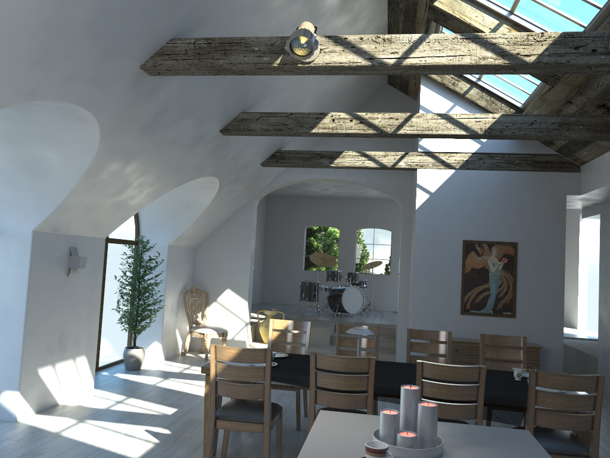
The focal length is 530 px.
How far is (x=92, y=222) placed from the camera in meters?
5.83

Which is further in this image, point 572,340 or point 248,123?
point 572,340

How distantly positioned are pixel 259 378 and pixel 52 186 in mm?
2802

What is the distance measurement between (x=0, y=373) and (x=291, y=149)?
201 inches

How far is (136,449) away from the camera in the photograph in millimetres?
4437

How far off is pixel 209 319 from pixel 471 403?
19.9 feet

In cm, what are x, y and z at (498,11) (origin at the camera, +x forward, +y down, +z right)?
(553, -228, 203)

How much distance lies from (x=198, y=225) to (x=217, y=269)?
3.91 feet

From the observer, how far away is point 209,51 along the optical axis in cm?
406

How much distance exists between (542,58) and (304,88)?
356 cm

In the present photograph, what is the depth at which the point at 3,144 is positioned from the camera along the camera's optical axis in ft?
15.8

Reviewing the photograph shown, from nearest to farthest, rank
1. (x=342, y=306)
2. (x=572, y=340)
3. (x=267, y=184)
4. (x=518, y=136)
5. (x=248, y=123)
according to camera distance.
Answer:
1. (x=518, y=136)
2. (x=248, y=123)
3. (x=267, y=184)
4. (x=572, y=340)
5. (x=342, y=306)

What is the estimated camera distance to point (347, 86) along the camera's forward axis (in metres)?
7.79

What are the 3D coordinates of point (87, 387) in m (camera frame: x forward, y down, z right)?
(6.17, 1.85, -2.54)

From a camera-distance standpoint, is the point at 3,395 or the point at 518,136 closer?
the point at 3,395

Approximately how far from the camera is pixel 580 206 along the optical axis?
8341 millimetres

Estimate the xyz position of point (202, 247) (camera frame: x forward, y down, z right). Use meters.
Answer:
(9.40, 0.33, -1.83)

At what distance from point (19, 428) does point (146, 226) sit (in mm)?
3954

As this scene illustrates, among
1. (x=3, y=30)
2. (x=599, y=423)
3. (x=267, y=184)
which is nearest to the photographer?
(x=3, y=30)

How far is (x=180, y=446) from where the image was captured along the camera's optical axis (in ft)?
15.0

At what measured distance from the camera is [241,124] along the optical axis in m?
6.06

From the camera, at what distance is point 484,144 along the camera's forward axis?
753cm

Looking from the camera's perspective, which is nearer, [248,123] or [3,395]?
[3,395]
